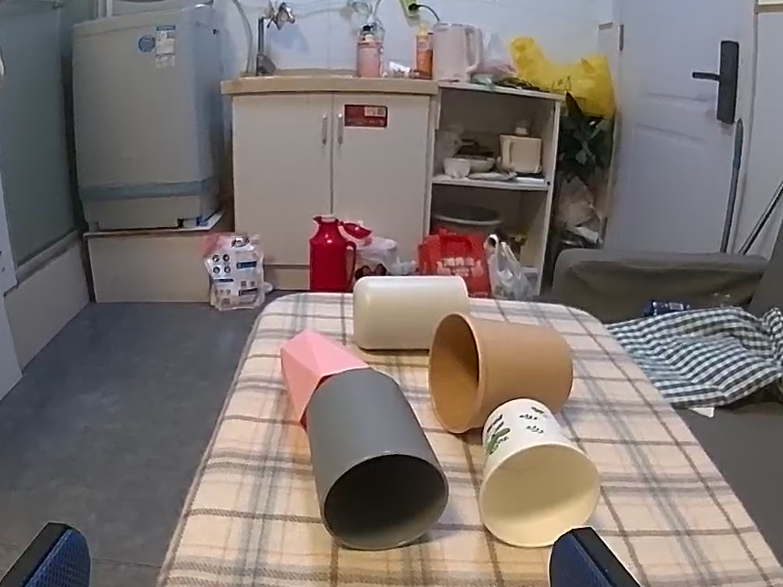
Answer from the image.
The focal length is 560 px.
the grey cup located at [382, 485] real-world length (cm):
11.4
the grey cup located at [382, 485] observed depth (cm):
34.6
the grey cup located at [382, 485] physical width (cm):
6.6
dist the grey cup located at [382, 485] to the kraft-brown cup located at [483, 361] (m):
0.111
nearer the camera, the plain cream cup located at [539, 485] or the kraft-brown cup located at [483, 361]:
plain cream cup
